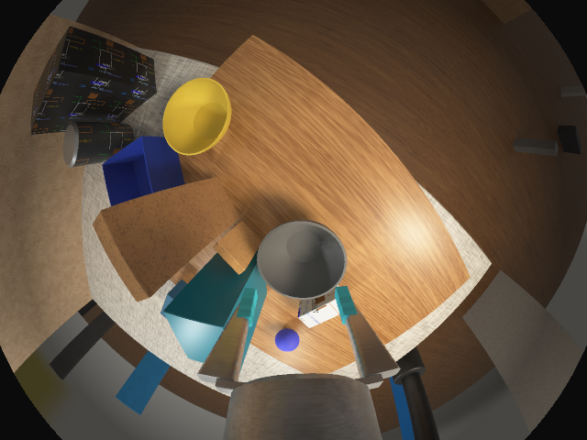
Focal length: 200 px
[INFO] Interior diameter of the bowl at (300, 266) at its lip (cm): 10 cm
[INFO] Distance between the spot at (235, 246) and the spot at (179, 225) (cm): 8 cm
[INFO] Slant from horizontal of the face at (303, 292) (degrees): 78 deg
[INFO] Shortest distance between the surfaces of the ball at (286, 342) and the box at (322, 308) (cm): 4 cm
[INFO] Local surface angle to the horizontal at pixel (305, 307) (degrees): 89 deg
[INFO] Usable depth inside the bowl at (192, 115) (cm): 4 cm
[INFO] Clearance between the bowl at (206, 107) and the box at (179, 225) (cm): 3 cm
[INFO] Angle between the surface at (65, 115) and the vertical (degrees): 0 deg
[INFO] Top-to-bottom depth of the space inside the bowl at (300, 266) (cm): 5 cm
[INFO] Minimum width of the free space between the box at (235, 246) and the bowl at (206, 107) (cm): 10 cm
